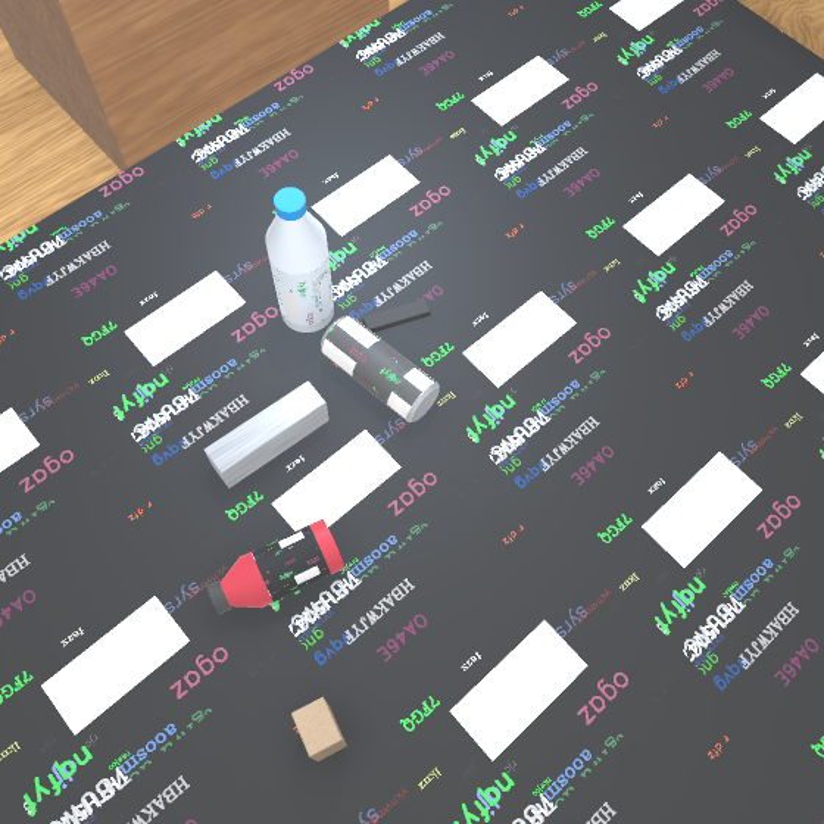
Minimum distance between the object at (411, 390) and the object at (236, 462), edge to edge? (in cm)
4
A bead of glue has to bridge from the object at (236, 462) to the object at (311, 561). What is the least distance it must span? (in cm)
8
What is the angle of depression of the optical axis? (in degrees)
65
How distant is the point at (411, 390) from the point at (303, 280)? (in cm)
16
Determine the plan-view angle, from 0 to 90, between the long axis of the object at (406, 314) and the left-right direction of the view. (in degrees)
20
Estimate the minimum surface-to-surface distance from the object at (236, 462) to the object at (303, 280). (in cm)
9
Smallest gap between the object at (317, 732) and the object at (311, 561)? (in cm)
11
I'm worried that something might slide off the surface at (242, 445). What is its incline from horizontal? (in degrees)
0
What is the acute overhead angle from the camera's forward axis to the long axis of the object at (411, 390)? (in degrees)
52
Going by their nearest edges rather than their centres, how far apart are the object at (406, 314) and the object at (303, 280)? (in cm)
3
